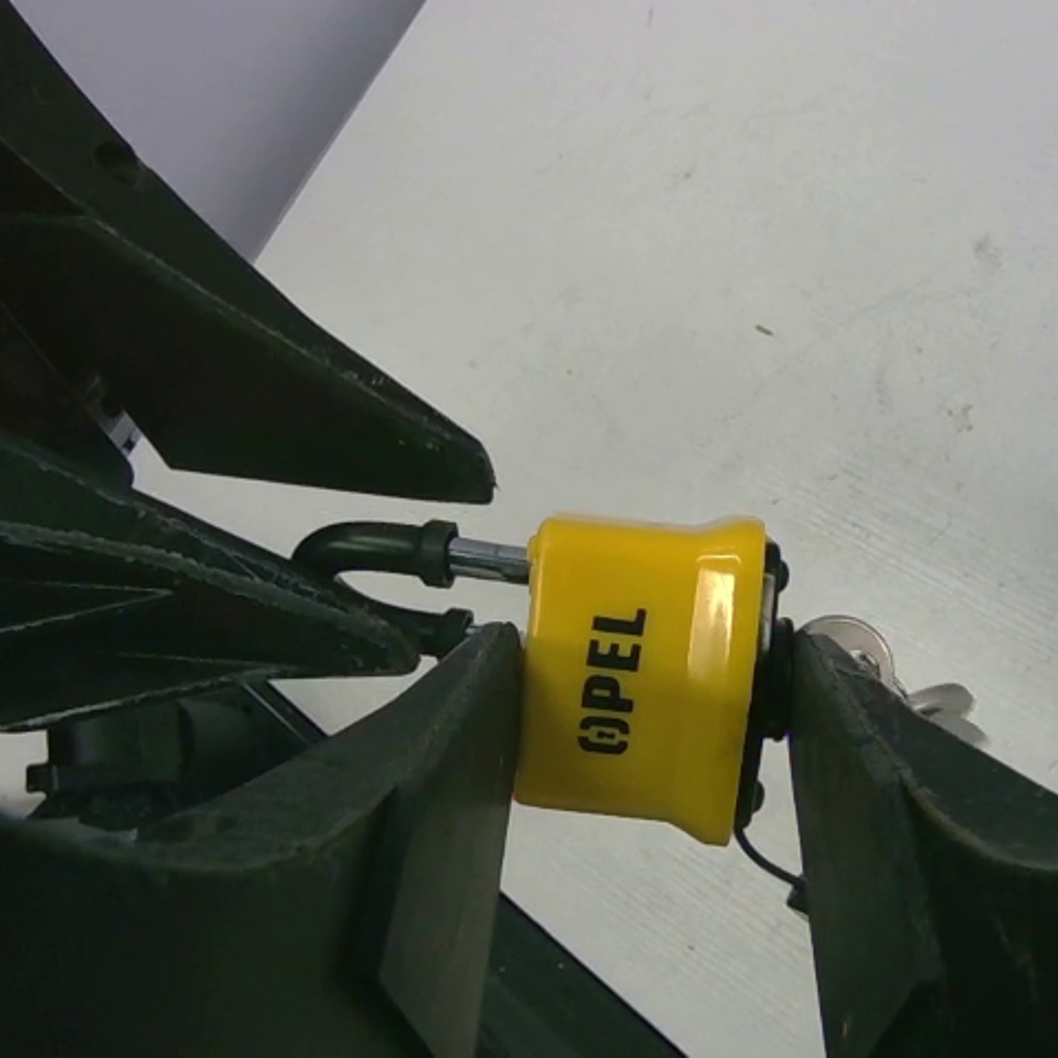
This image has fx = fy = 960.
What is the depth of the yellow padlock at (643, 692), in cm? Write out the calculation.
True size ~ 4.2 cm
Edge pixels: (636, 816), (654, 526)
Size in pixels = sqrt((654 - 636)**2 + (816 - 526)**2) = 291 px
Depth = focal length * true size / size in pixels = 960 * 4.2 / 291 = 13.9 cm
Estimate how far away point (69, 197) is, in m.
0.15
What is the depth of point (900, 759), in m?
0.09
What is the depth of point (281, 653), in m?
0.16
